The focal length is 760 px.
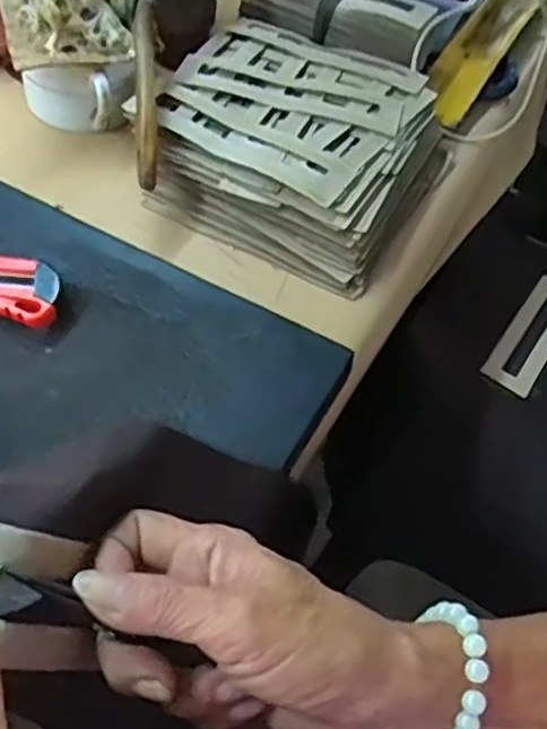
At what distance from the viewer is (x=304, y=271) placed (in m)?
0.481

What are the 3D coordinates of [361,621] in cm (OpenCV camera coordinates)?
(2.9, 8.4, 24.8)

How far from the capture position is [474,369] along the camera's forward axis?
63.2 cm

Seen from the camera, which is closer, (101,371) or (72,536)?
(72,536)

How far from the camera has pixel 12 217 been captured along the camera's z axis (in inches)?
17.83

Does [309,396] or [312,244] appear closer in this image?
[309,396]

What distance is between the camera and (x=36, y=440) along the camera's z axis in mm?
366

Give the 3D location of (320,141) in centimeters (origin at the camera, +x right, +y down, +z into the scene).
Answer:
(3.1, -14.6, 49.4)

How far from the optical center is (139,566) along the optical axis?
0.901ft

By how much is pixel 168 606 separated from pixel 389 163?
35.6cm

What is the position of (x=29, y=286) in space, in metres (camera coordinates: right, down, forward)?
(-0.131, -0.042, 0.407)

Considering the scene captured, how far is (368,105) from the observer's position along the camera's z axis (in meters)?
0.524

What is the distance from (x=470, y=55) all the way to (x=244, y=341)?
0.368 metres

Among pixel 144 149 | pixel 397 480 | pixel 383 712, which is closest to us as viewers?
pixel 383 712

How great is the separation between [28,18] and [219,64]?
0.131m

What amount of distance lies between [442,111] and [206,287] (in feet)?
0.925

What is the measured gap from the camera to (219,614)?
23.7 centimetres

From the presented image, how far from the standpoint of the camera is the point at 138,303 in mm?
425

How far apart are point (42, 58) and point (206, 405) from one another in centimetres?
26.1

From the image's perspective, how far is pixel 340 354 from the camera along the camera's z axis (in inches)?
16.64

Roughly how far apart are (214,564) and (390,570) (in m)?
0.439

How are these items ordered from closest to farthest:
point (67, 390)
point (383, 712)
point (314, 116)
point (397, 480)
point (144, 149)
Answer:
1. point (383, 712)
2. point (67, 390)
3. point (144, 149)
4. point (314, 116)
5. point (397, 480)
